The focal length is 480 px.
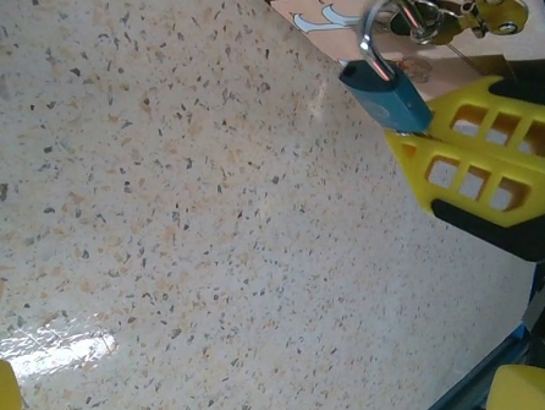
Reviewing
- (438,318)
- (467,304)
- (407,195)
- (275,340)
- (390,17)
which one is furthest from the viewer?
(467,304)

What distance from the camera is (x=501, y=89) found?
0.159 meters

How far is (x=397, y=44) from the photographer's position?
0.168 m

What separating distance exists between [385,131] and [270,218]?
56 millimetres

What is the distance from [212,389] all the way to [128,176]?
0.306 ft

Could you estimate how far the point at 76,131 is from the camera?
0.124 m

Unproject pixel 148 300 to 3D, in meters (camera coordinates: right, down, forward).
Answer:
(-0.040, 0.031, 0.152)

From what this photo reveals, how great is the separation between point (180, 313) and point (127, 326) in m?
0.021

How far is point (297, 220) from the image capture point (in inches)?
8.16

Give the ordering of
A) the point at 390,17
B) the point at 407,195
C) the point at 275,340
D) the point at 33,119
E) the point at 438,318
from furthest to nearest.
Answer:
the point at 438,318
the point at 407,195
the point at 275,340
the point at 390,17
the point at 33,119

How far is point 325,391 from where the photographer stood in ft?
0.827

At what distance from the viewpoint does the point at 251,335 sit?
0.195 meters

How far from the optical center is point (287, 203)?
200 mm

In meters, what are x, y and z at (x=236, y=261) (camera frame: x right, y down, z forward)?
(-0.014, 0.022, 0.181)

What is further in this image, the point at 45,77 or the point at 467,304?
the point at 467,304

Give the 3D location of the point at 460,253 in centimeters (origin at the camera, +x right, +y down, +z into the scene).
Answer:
(14.8, 3.9, 38.3)

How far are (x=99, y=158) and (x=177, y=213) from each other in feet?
0.112

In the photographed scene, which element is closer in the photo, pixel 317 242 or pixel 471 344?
pixel 317 242

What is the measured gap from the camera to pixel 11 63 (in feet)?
0.356

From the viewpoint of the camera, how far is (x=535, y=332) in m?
0.178

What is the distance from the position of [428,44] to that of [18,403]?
6.14 inches

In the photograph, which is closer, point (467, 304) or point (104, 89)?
point (104, 89)

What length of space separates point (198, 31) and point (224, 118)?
1.16 inches
